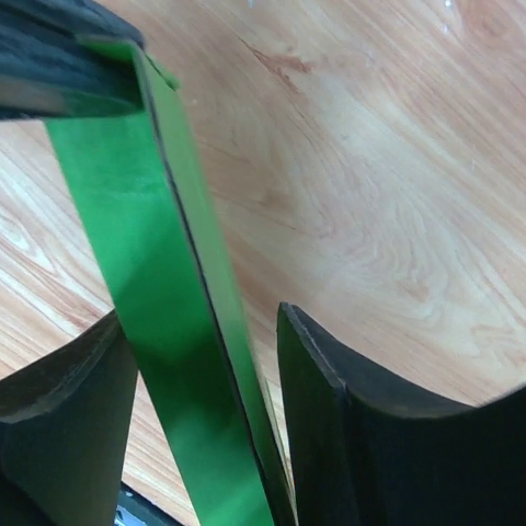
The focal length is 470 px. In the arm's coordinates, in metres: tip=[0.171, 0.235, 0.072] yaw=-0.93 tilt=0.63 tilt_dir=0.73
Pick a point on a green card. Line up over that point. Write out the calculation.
Green card: pixel (126, 156)
Where the gripper would land: (188, 317)
Offset right in the image ≈ -0.005 m
Offset up in the image ≈ 0.051 m
Image right, in the arm's axes = (cos(yaw), sin(yaw)) = (cos(-0.93), sin(-0.93)) = (0.598, -0.802)
Image up, in the arm's axes = (-sin(yaw), cos(yaw)) = (0.802, 0.598)
Move = offset right × image right + offset up × image up = -0.005 × (0.598, -0.802) + 0.051 × (0.802, 0.598) = (0.038, 0.035) m
New position = tip + move = (0.171, 0.235) + (0.038, 0.035) = (0.209, 0.270) m
Length of the move = √(0.038² + 0.035²) = 0.052 m
Lined up to begin with (within 0.02 m)? 0.052 ≥ 0.02, so no
